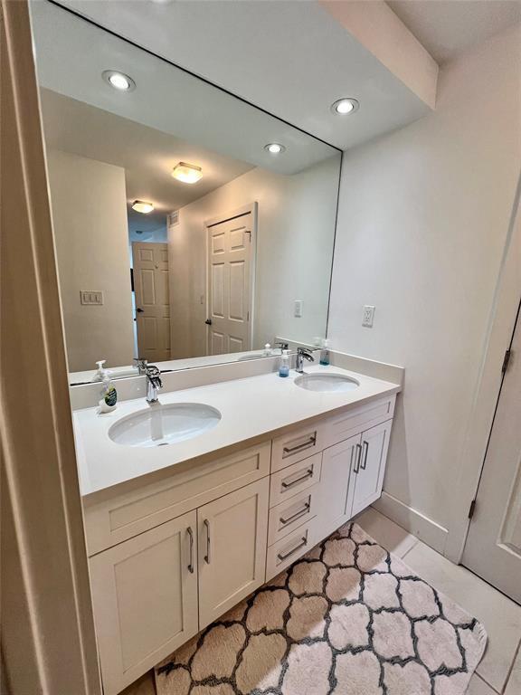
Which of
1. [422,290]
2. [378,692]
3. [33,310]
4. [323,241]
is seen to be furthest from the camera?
[323,241]

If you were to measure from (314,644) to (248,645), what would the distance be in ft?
0.82

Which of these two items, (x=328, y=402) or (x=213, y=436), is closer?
(x=213, y=436)

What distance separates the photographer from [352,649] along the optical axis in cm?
105

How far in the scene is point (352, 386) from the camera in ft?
5.43

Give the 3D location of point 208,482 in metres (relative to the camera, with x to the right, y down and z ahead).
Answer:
(-0.17, 0.44, 0.90)

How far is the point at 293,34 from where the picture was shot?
3.09 ft

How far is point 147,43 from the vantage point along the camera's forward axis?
3.25 feet

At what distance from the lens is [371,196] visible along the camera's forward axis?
1.63 metres

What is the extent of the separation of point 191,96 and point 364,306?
1.35 m

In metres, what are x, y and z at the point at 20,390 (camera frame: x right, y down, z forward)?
(-0.26, 0.05, 0.30)

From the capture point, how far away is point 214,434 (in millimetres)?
959

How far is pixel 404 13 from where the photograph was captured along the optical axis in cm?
107

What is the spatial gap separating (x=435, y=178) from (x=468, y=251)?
0.40 meters

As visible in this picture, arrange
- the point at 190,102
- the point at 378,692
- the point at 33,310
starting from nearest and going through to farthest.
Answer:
the point at 33,310 < the point at 378,692 < the point at 190,102

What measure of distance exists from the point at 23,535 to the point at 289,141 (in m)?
1.88

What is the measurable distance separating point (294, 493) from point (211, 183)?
1547mm

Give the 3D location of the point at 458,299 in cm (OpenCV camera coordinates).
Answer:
(94, -23, 133)

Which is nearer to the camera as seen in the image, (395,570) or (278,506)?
(278,506)

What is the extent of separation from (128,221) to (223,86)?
0.70 m

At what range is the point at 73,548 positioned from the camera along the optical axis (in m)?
0.37

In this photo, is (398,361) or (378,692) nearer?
(378,692)

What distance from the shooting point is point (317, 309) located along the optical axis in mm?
1948
